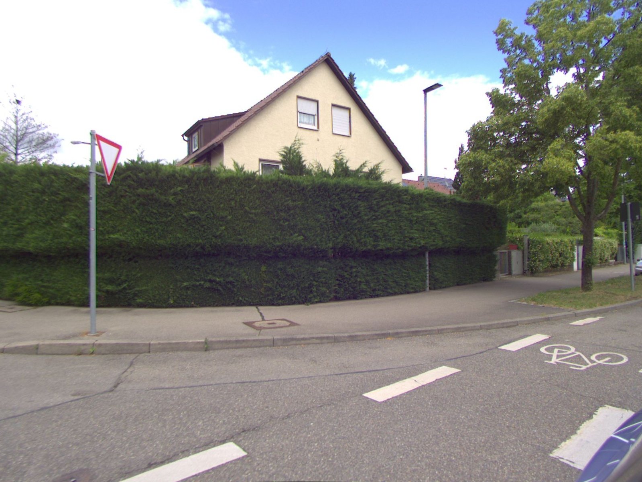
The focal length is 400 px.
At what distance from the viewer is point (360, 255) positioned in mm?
10396

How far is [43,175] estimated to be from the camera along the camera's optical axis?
26.4 feet

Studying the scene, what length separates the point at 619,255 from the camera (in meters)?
31.7

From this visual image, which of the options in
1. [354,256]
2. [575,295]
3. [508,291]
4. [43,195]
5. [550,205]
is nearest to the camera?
[43,195]

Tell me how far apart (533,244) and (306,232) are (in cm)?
1389

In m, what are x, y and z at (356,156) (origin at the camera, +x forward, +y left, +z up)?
(18.89, -1.68, 3.82)

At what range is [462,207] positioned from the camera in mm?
13326

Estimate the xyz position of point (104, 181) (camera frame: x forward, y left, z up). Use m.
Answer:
(7.85, 4.37, 1.15)

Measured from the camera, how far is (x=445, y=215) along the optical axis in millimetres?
12362

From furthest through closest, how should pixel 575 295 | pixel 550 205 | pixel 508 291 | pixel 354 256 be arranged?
pixel 550 205 > pixel 508 291 > pixel 575 295 > pixel 354 256

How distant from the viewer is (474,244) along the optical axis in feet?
45.9

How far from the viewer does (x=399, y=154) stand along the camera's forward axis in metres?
20.4

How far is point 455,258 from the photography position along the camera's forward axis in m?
13.7

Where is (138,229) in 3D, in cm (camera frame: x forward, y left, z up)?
(786, 368, 22)

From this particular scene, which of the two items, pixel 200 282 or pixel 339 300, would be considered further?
pixel 339 300

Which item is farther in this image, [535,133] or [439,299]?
[535,133]

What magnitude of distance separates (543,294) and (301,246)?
7.00 meters

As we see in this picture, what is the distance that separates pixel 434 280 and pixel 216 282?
7121 mm

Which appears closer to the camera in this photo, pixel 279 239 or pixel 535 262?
pixel 279 239

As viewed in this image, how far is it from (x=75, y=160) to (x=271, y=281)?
504 centimetres

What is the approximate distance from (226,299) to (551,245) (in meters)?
17.3

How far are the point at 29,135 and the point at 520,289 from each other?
4105 centimetres

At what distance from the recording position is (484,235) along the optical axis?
567 inches
